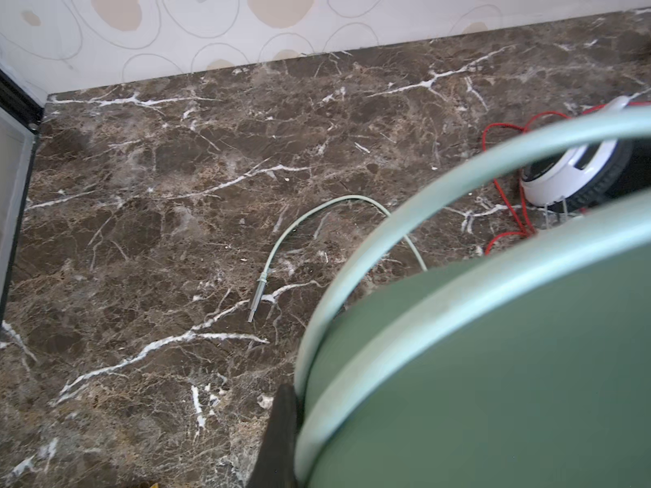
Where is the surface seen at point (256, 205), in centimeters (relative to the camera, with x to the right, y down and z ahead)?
(-9.4, -4.8, 36.0)

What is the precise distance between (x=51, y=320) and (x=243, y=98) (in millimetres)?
377

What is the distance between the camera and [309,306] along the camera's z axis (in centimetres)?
32.1

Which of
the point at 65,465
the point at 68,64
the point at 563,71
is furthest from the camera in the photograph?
the point at 563,71

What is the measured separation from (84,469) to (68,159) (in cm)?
37.1

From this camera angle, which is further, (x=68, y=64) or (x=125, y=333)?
(x=68, y=64)

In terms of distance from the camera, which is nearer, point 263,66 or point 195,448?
point 195,448

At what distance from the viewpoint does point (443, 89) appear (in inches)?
17.74

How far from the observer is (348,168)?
1.278 ft

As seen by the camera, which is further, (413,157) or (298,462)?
(413,157)

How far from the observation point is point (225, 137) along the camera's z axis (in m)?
0.395

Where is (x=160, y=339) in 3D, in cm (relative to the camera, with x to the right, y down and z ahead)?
(-18.8, 10.2, 29.6)

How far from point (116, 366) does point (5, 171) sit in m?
0.362

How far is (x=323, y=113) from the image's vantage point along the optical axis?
1.378ft

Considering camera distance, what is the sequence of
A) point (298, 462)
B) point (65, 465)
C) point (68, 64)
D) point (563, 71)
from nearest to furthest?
point (298, 462) < point (65, 465) < point (68, 64) < point (563, 71)

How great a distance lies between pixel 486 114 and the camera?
0.438m

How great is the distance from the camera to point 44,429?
259 mm

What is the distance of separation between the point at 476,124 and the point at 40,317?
62.7cm

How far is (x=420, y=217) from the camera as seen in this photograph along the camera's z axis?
70 millimetres

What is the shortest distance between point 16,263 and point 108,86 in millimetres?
284

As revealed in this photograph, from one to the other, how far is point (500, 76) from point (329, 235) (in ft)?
1.265

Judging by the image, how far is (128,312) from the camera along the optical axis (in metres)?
0.303

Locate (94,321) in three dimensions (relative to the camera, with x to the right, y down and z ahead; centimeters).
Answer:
(-27.1, 8.5, 29.7)
